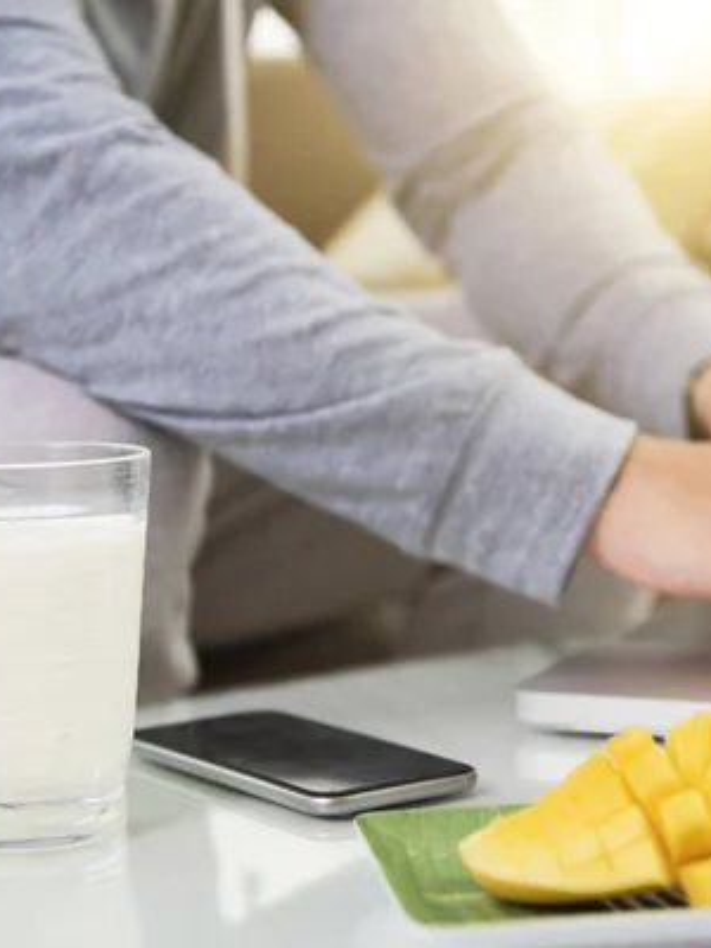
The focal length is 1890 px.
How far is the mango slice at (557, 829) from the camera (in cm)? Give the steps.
Opposite edges: (483, 888), (629, 792)
Real size parallel to the image plane ≈ 4.6 cm
Size in pixels = √((629 - 483)² + (888 - 792)²) = 175 px
Depth = focal length × real size / size in pixels = 1890 × 4.6 / 175 = 49.7 cm
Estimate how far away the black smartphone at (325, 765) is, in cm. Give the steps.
Opposite edges: (135, 730), (474, 784)
Real size parallel to the image plane ≈ 12.7 cm
Size in pixels = √((474 - 135)² + (784 - 730)²) = 343 px
Depth = focal length × real size / size in pixels = 1890 × 12.7 / 343 = 70.0 cm
